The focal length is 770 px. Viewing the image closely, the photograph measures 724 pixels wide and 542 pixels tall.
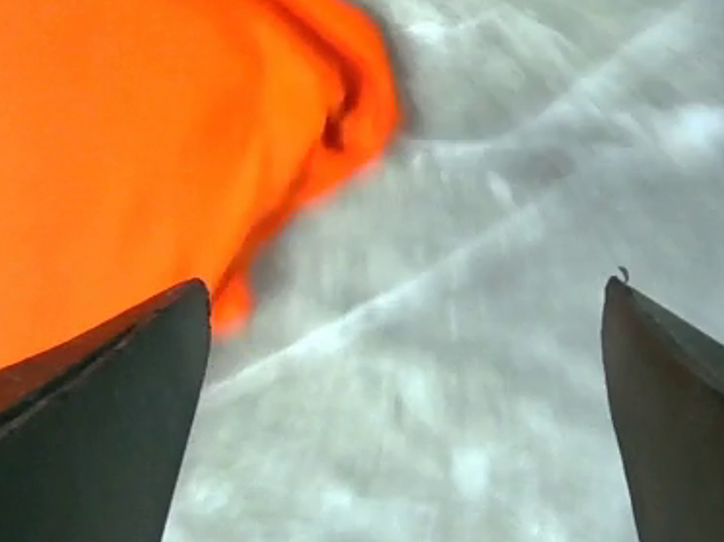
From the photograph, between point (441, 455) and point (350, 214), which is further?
point (441, 455)

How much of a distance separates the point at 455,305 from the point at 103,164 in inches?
4.47

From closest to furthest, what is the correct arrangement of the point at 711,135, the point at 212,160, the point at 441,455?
the point at 711,135 < the point at 212,160 < the point at 441,455

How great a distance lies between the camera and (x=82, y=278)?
24.5 cm

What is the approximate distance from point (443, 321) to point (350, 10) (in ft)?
0.332

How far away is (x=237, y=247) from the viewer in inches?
9.26

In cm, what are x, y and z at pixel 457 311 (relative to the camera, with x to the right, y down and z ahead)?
(3.0, 1.3, 24.2)

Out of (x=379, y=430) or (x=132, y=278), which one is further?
(x=379, y=430)

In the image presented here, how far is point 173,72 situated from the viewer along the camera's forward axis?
0.212 meters

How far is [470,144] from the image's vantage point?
213 mm

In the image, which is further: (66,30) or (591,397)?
(591,397)

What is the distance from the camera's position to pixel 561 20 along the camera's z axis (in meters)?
0.189

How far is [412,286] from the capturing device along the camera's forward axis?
24.2 cm

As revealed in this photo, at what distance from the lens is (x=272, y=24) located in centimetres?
20.2

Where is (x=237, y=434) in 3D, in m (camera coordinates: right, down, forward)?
(-0.045, 0.060, 0.294)

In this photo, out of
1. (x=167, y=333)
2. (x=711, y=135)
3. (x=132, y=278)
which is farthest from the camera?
(x=132, y=278)

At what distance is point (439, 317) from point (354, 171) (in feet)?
0.182

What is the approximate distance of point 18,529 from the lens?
88 millimetres

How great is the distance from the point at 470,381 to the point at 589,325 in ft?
0.148

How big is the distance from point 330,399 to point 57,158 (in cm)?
11.9

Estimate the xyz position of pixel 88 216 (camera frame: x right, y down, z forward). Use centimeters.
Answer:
(-8.1, -1.7, 23.5)

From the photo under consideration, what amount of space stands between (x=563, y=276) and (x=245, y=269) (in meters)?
0.100

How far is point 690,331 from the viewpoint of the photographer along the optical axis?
11.3 cm
